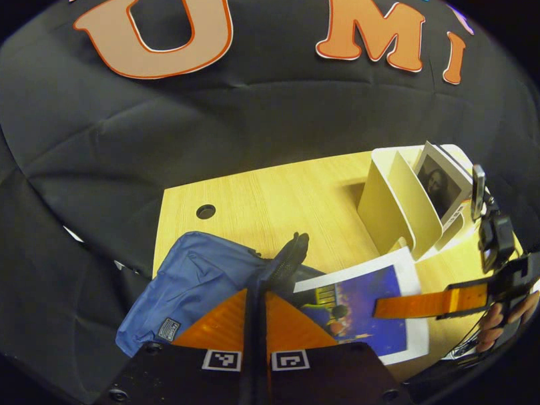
is the spot at (295,149) nearer to camera compared to the spot at (386,250)
No
Estimate how far the spot at (399,127) lies from the spot at (226,119) in the physical scene. Answer in millimetres.
588 millimetres
What distance is there between the spot at (218,64) and the spot at (362,128) in millimetres?
482 millimetres
Report the depth difference of the spot at (288,163) with respect to the spot at (218,64). Answer in millimetres.
348 millimetres
Range to the spot at (362,128) in millimetres?
606 millimetres
What's the spatial distance between the spot at (386,250) and the spot at (295,149) in millimetres?
416 millimetres
